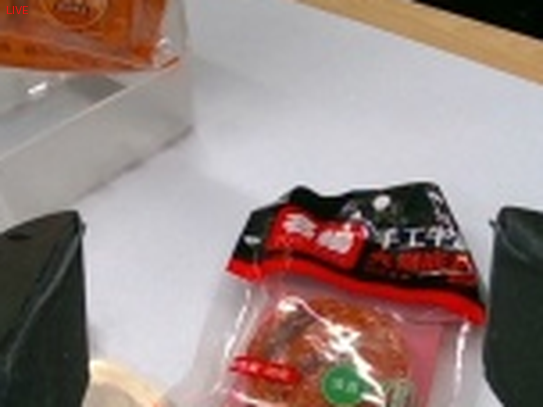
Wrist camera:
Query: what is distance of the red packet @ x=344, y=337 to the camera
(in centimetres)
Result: It's 30 centimeters away.
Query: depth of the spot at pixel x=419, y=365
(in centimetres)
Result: I'd say 29 centimeters.
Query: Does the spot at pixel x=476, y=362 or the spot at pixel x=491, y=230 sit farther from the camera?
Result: The spot at pixel x=491, y=230, I'd say.
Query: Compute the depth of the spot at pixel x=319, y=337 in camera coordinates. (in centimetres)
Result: Looks like 30 centimeters.
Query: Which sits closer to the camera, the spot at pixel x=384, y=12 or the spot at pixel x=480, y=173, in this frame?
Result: Pretty sure it's the spot at pixel x=480, y=173.
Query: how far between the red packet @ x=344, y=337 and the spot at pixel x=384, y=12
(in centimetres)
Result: It comes to 35 centimeters.
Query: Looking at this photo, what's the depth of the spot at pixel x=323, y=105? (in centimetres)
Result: Estimated at 47 centimeters.
